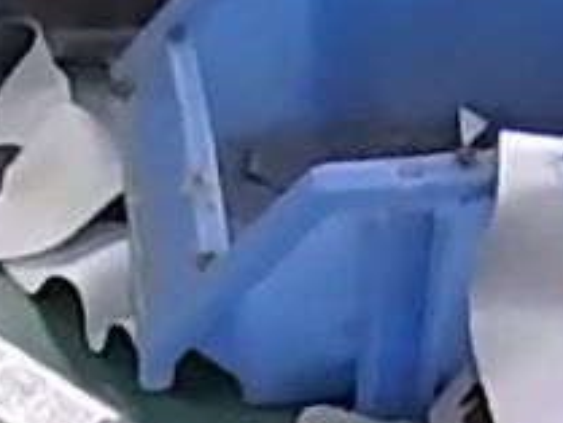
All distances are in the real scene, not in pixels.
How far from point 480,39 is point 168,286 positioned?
0.478 feet

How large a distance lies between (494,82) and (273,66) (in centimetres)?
6.5

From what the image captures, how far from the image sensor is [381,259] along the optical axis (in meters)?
0.367

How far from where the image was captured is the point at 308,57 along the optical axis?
18.52 inches

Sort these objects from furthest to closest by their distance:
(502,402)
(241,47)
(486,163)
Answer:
(241,47)
(502,402)
(486,163)

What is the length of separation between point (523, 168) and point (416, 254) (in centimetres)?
3.0

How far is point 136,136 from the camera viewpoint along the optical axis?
42.8 centimetres

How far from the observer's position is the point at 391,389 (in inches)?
15.80

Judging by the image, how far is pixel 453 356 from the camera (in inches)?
15.45

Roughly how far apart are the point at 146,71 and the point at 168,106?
0.026 metres

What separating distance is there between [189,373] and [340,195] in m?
0.070

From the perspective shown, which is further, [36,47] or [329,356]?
[36,47]

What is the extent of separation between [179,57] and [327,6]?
0.046 metres

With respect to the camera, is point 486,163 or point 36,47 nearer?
point 486,163

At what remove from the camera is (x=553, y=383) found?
38.3 centimetres

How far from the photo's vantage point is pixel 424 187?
0.354 m

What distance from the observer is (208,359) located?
15.28 inches

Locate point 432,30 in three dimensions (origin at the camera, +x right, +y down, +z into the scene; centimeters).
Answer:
(4.3, -5.1, 47.0)

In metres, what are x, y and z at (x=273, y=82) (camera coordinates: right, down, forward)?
(-0.002, -0.036, 0.470)

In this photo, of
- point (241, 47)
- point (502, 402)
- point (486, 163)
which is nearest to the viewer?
point (486, 163)

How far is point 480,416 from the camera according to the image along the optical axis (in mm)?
381

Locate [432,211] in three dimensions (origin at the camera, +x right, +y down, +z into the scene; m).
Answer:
(0.032, 0.000, 0.353)

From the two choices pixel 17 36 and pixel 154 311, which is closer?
pixel 154 311
